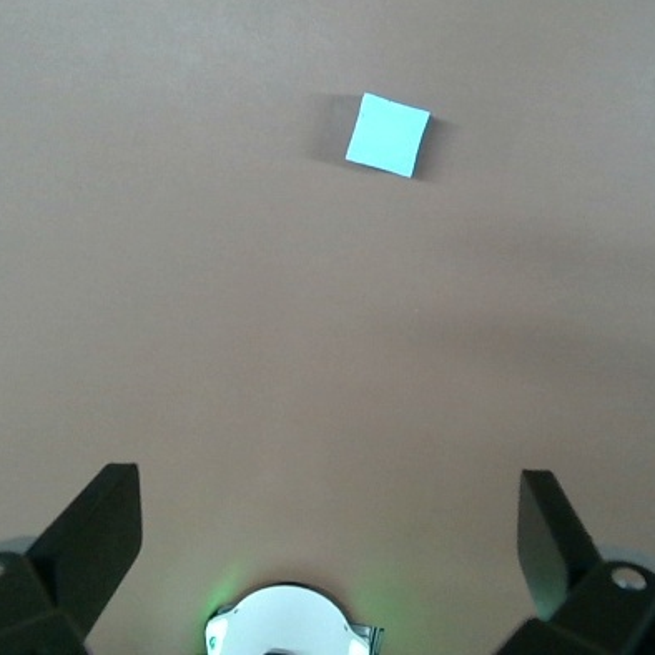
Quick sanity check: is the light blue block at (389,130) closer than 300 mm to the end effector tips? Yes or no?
No.
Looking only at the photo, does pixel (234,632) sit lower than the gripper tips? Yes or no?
Yes.
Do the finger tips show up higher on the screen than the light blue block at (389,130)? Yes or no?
No.
